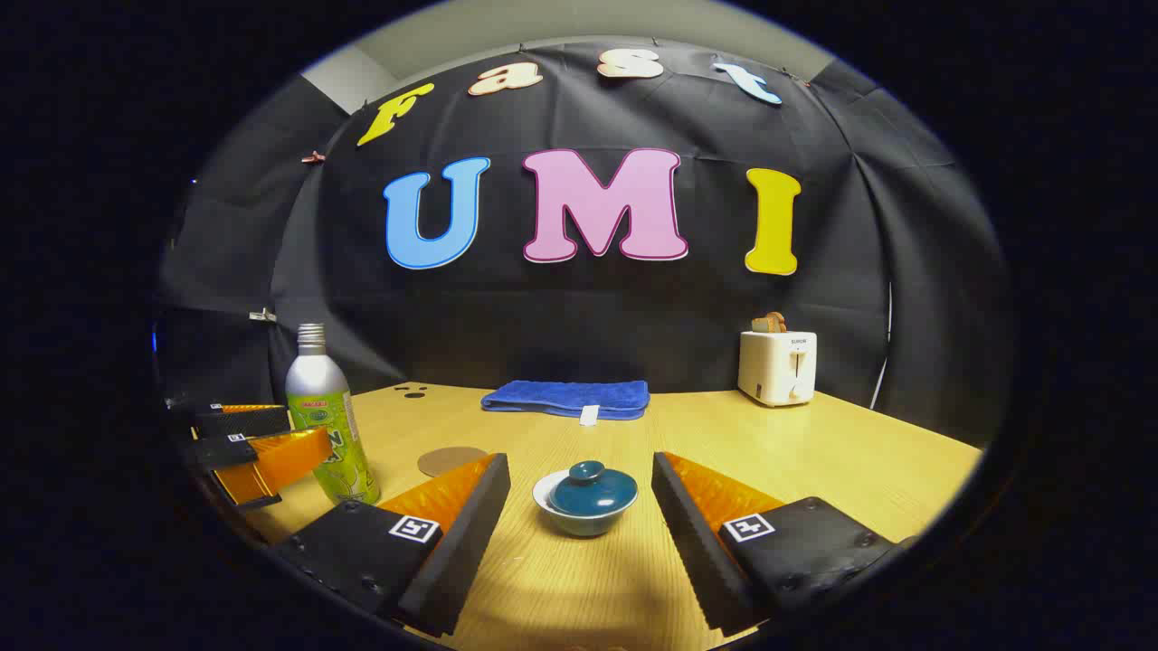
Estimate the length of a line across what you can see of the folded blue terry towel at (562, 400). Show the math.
True span ≈ 36.0 cm
Opposite edges: (481, 400), (649, 400)
Span in pixels = 649 − 481 = 168 px
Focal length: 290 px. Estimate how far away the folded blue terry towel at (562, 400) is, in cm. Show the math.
Distance from the camera = focal length × true span ÷ span in pixels = 290 × 36.0 ÷ 168 = 62.1 cm
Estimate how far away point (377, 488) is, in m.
0.198
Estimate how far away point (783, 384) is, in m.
0.483
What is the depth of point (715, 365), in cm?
70.6
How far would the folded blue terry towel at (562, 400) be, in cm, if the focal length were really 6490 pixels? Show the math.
Distance from the camera = focal length × true span ÷ span in pixels = 6490 × 36.0 ÷ 168 = 1390.7 cm
